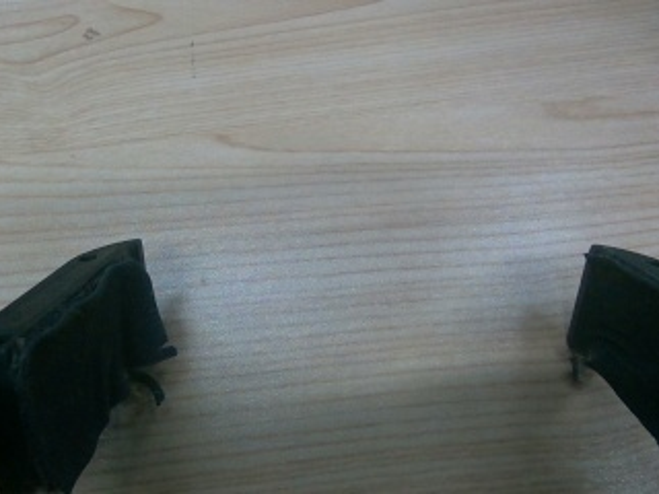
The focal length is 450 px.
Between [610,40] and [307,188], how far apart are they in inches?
4.40

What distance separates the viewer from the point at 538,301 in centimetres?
10.9

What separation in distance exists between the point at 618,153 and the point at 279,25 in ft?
0.35

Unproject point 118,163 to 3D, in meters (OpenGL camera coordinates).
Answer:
(-0.058, 0.023, -0.120)

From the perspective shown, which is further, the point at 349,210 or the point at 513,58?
the point at 513,58

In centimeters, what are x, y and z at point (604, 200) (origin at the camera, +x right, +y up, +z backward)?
(7.4, 1.2, -12.1)

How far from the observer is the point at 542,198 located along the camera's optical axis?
0.394ft

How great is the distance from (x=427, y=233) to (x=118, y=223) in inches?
3.12

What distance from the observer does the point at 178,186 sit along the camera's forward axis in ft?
0.39

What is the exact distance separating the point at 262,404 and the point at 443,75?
0.351ft

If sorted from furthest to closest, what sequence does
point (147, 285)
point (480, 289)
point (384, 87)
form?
point (384, 87), point (480, 289), point (147, 285)

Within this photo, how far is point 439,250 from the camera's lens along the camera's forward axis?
113 millimetres

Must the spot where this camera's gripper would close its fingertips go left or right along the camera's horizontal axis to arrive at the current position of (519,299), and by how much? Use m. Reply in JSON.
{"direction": "right", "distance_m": 0.039}

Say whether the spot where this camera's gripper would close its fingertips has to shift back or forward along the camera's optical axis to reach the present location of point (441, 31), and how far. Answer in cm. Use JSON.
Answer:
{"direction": "forward", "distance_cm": 3.0}

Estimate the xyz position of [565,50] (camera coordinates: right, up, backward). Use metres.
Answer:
(0.074, 0.062, -0.142)

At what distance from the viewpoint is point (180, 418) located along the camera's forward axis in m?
0.10

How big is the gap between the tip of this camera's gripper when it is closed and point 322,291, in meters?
0.01

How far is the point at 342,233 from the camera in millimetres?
114

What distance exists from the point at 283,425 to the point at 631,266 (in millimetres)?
72

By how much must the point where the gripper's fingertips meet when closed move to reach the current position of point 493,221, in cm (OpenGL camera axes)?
(3.5, 1.4, -0.3)

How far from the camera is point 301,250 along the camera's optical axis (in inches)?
4.41

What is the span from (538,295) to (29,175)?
135 mm

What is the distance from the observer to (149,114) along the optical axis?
12.7 cm

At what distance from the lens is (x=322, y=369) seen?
10.1 cm

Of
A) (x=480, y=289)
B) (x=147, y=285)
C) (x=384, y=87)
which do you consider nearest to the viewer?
(x=147, y=285)

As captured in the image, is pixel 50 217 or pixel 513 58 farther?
pixel 513 58
